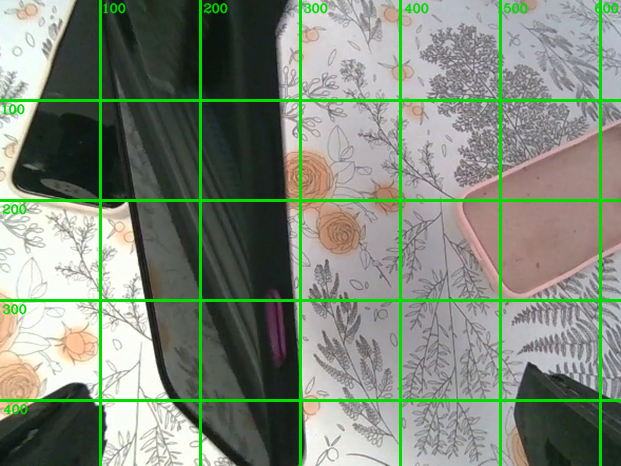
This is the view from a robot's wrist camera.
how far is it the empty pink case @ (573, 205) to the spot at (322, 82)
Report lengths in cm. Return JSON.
{"answer_cm": 18.5}
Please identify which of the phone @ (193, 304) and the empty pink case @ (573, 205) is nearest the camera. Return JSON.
{"answer": "phone"}
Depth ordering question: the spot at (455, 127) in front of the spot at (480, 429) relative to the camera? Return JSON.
{"answer": false}
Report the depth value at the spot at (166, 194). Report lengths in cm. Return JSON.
{"answer_cm": 12.2}
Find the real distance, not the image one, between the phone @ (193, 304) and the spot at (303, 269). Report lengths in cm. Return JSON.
{"answer_cm": 15.3}
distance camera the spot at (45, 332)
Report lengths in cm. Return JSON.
{"answer_cm": 25.3}
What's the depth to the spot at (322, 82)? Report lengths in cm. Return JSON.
{"answer_cm": 30.8}
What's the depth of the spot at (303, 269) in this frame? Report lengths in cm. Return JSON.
{"answer_cm": 27.4}
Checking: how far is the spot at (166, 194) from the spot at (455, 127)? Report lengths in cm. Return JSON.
{"answer_cm": 23.9}
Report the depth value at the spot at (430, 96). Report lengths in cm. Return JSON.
{"answer_cm": 31.2}
